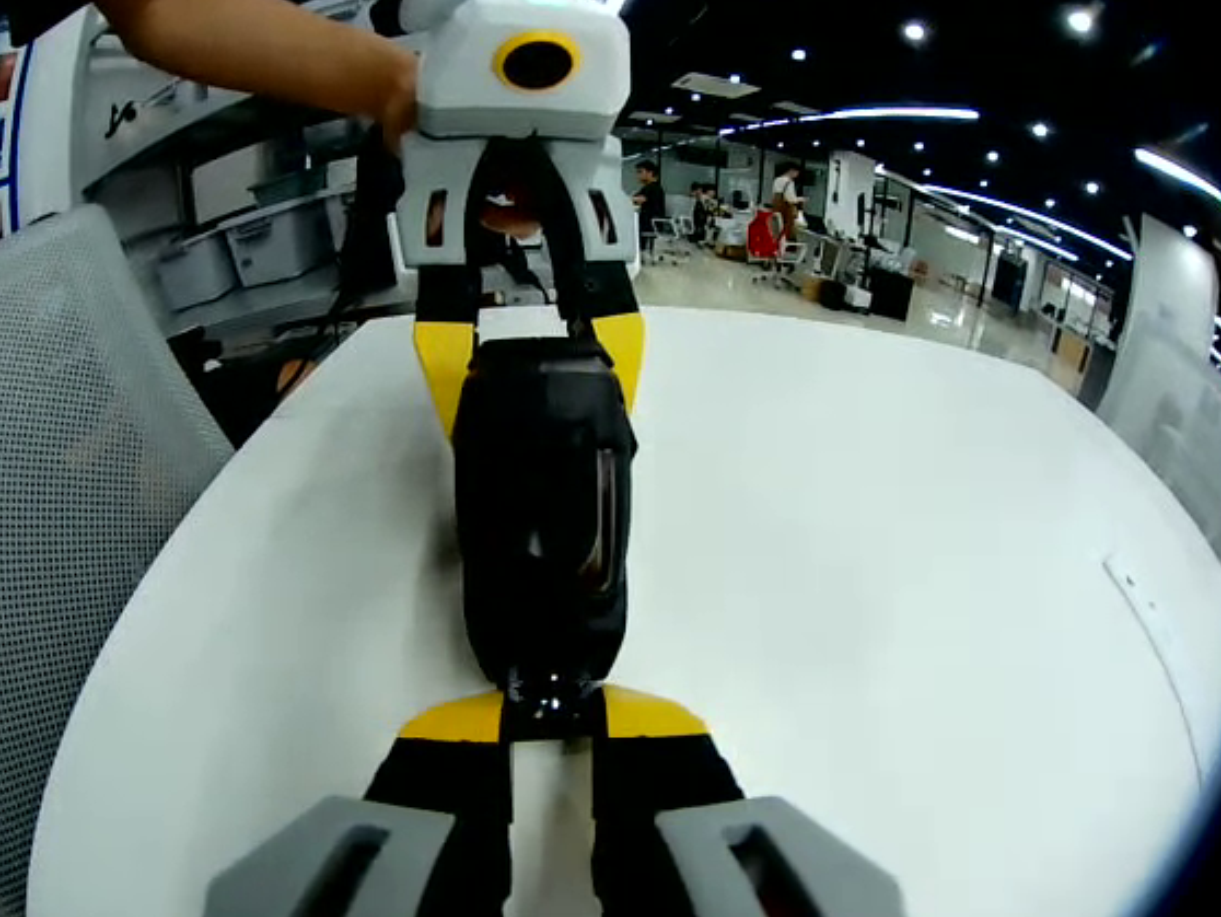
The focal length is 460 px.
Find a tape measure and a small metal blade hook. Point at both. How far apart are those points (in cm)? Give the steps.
Tape measure: at (543, 502), depth ≈ 10.7 cm
Small metal blade hook: at (543, 699), depth ≈ 10.9 cm
Offset in the image plane ≈ 5.1 cm
Depth offset = 10.9 - 10.7 = 0.2 cm
Total distance = √(offset in the image plane² + depth offset²) = √(5.1² + 0.2²) = 5.1 cm
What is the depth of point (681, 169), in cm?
486.8
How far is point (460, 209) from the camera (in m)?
0.144
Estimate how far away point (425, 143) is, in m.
0.138
